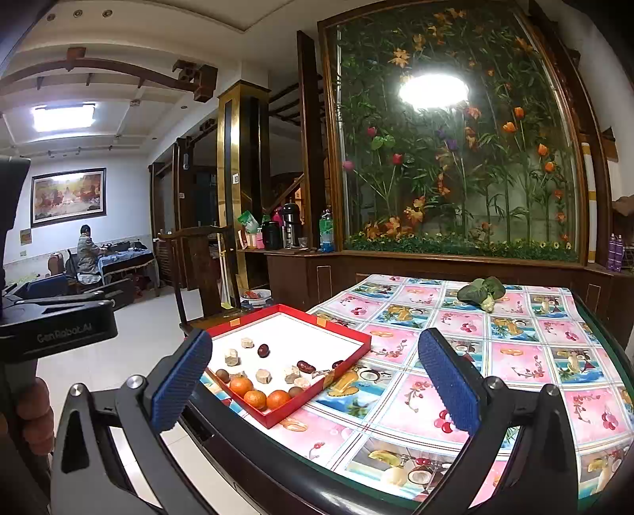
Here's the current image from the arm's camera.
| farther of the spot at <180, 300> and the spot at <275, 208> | the spot at <275, 208> |
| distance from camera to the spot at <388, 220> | 1586 millimeters |
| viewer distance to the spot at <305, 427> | 254 millimeters |
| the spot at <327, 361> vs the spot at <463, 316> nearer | the spot at <327, 361> |
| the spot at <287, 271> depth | 1885 millimeters |
